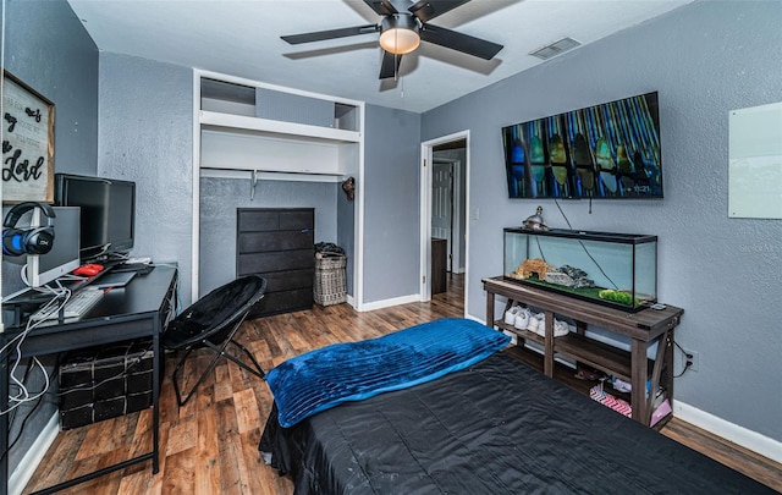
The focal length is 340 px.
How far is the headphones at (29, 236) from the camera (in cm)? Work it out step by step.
Endpoints: (28, 201), (28, 255)
Physical size ~ 21.3 cm
Size in the image = 255 - 201 = 54 px
Depth = focal length * physical size / size in the image = 340 * 21.3 / 54 = 134.1 cm
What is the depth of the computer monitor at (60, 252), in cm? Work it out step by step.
Endpoints: (52, 206), (51, 281)
Physical size ~ 34.5 cm
Size in the image = sqrt((52 - 51)**2 + (281 - 206)**2) = 75 px
Depth = focal length * physical size / size in the image = 340 * 34.5 / 75 = 156.4 cm
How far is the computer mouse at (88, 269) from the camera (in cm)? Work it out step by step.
Endpoints: (74, 270), (103, 270)
Physical size ~ 17.4 cm
Size in the image = 103 - 74 = 29 px
Depth = focal length * physical size / size in the image = 340 * 17.4 / 29 = 204.0 cm
